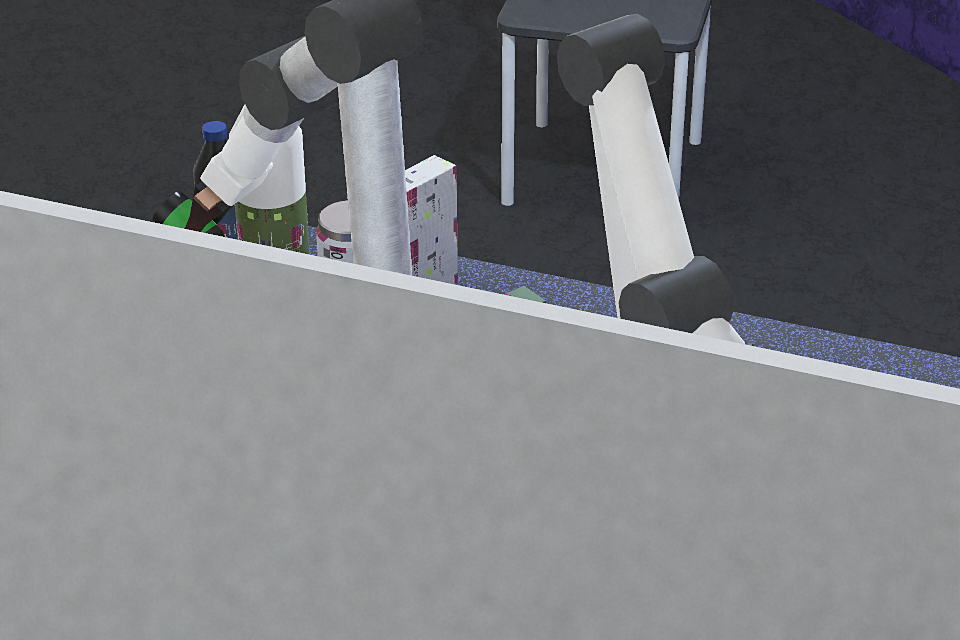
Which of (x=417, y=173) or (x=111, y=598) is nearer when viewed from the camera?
(x=111, y=598)

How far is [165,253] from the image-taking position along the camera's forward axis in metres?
1.600

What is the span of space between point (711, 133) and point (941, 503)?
3.272m

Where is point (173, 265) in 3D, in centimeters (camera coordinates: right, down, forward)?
(-25.7, -4.6, 160.4)

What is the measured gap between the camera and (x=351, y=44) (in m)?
1.866

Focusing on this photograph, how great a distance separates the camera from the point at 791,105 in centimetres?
478.4

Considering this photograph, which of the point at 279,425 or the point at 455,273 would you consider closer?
the point at 279,425

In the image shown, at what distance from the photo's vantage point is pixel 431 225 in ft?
7.772

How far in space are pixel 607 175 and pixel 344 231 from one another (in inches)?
17.97

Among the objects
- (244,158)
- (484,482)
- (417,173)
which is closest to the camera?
(484,482)

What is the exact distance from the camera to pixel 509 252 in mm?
4226

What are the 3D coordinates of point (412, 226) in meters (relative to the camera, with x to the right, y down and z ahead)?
(-0.083, -0.114, 2.341)

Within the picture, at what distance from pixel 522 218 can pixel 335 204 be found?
202.7cm

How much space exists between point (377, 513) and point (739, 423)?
36.1 centimetres

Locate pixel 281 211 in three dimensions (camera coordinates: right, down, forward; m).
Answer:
(-0.240, -0.131, 2.316)

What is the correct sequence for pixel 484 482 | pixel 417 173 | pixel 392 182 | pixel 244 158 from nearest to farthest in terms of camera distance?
1. pixel 484 482
2. pixel 392 182
3. pixel 244 158
4. pixel 417 173

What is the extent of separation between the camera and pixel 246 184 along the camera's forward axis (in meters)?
2.177

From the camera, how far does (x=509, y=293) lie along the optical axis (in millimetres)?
2377

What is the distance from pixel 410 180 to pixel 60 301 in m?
0.729

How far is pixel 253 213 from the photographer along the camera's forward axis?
2318 millimetres

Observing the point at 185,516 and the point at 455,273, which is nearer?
the point at 185,516

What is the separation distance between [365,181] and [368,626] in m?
0.475

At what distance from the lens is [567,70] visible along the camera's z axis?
1908 millimetres
